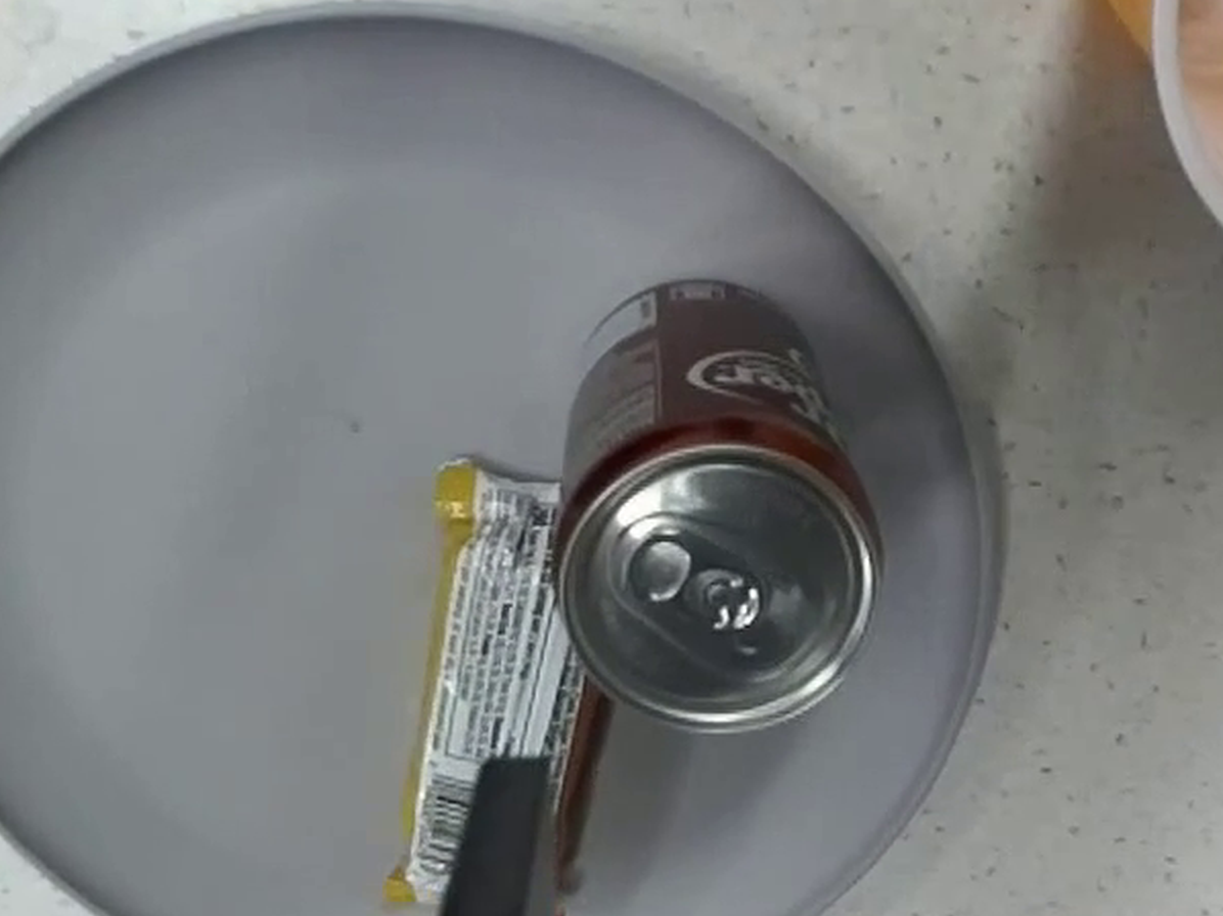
The span of the can near column 718, row 526 from edge to edge is 50 millimetres.
The distance between the lens and the can near column 718, row 526 is 243 millimetres.
